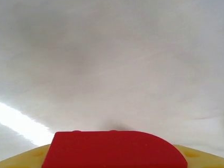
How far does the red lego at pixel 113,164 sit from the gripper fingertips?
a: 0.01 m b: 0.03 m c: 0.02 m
b
